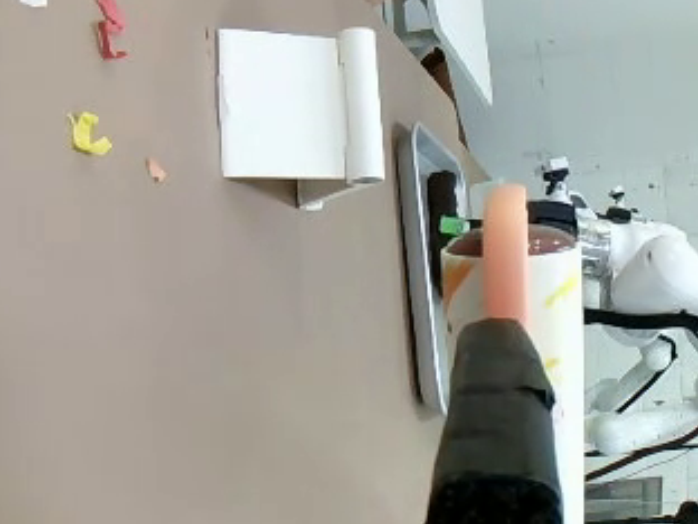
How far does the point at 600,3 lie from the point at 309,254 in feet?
12.072

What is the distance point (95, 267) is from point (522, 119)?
4.103 metres

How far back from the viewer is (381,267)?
0.849m

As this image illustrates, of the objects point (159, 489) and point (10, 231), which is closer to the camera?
point (10, 231)

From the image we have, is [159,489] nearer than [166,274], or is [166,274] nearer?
[159,489]

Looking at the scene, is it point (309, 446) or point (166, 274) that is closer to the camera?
point (166, 274)

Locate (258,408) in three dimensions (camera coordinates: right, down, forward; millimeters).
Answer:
(-62, 97, 538)

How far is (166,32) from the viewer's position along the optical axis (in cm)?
46.7

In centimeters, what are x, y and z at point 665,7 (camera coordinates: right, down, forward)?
(155.8, -132.4, 377.4)

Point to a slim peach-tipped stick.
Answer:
(504, 260)

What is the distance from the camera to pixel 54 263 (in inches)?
13.89

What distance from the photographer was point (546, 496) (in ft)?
0.306

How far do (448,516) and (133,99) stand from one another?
1.229ft

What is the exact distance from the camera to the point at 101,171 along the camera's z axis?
0.394 meters

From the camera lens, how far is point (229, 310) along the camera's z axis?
0.515 meters

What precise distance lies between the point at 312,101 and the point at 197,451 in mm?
243

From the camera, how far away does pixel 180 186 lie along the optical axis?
0.469 meters

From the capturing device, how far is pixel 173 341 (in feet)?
1.455
